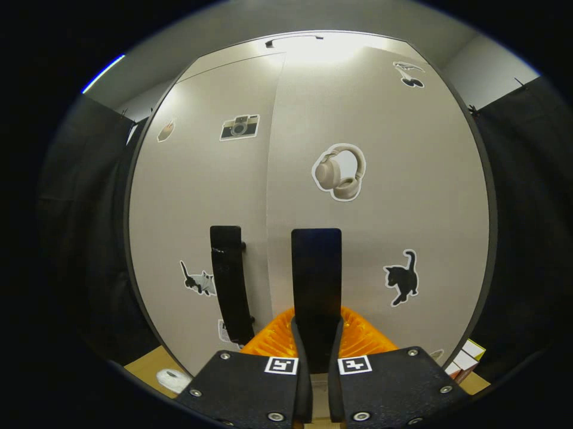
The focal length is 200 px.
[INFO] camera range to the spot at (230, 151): 207 millimeters.
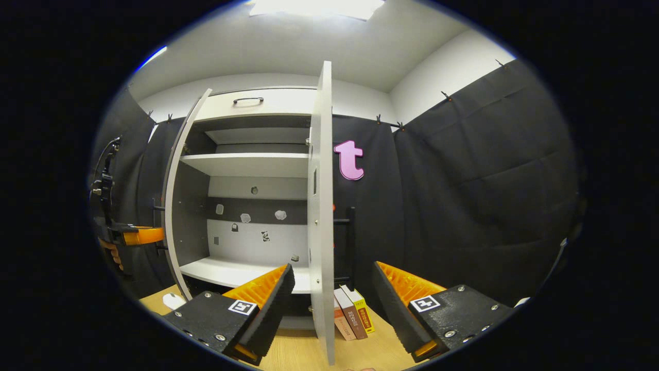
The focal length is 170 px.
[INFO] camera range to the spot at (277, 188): 737 millimeters.
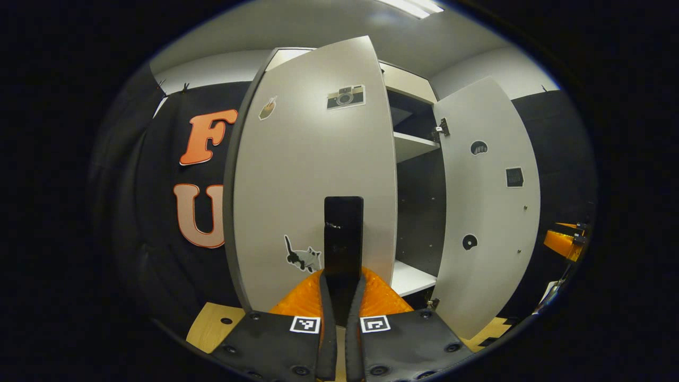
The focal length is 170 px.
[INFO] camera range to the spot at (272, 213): 203 millimeters.
